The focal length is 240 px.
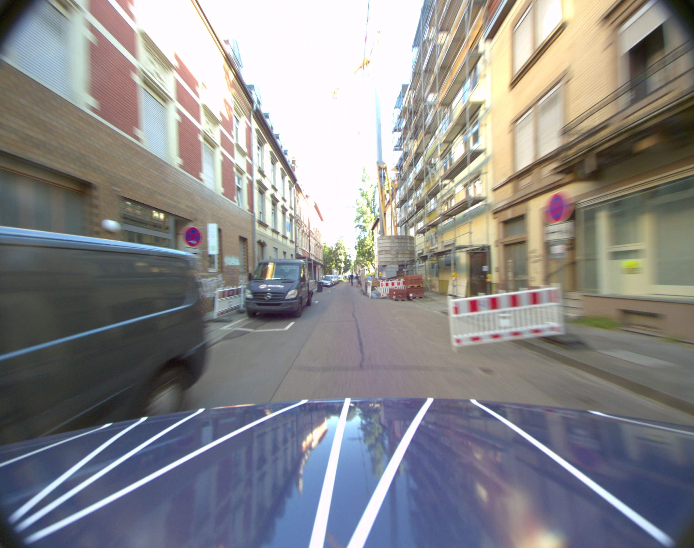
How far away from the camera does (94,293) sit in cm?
184

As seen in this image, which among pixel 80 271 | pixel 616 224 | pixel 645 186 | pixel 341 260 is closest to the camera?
pixel 80 271

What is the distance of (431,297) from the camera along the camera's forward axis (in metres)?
15.1

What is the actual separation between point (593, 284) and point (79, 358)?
10242 millimetres

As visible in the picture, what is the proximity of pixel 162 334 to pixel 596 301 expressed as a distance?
344 inches

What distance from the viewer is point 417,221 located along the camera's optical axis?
20.9 metres

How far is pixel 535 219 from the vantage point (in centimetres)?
795

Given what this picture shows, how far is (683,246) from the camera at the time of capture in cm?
504

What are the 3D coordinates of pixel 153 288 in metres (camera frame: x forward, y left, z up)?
(2.42, 1.94, -0.12)

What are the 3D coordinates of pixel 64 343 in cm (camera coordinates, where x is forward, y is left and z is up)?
(161, 188, -44)

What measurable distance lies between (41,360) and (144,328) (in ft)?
2.46

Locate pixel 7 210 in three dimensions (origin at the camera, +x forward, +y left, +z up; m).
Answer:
(4.39, 6.15, 1.18)

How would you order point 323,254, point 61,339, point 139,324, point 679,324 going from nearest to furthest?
point 61,339
point 139,324
point 679,324
point 323,254

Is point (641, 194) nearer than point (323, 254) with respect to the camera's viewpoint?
Yes

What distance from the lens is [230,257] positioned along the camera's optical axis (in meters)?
12.1

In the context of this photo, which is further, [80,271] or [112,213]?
[112,213]

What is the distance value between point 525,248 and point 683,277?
12.4 ft

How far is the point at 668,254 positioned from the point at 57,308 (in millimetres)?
9739

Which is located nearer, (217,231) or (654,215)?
(654,215)

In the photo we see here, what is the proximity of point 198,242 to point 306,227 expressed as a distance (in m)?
28.1

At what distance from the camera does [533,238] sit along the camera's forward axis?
26.4ft

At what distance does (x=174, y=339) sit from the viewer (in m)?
2.53

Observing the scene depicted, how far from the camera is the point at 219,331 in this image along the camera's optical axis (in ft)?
24.6
